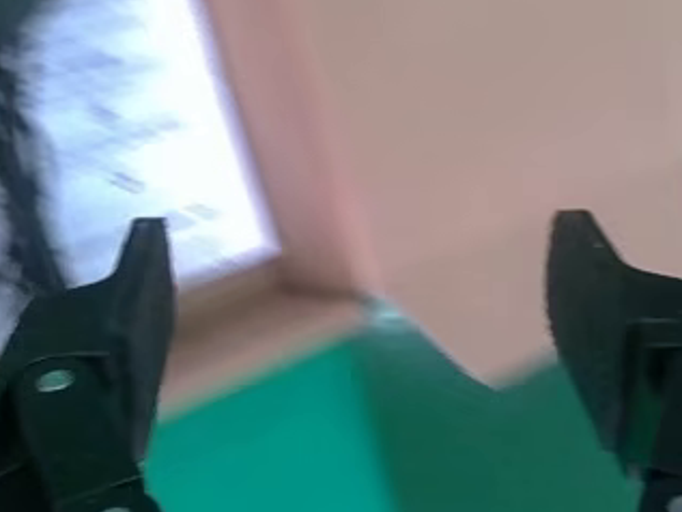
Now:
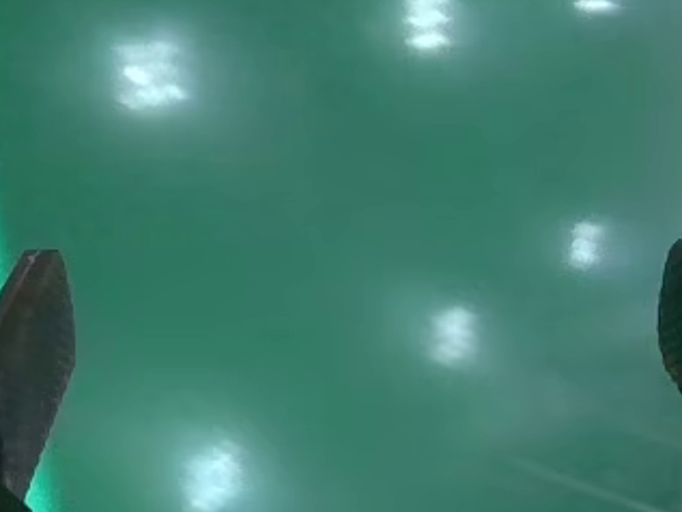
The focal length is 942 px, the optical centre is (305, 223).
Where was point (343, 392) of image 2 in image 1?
out of view
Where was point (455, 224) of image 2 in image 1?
out of view
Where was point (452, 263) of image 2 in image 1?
out of view
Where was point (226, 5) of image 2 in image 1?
out of view
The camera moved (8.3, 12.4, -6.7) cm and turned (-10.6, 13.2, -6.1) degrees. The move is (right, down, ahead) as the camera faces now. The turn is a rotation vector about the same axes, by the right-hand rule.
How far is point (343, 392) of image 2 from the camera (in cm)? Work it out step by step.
In image 1: out of view, so can't triangulate
Estimated depth ~ 68.0 cm
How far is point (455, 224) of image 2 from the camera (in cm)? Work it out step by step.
In image 1: out of view, so can't triangulate
Estimated depth ~ 75.5 cm
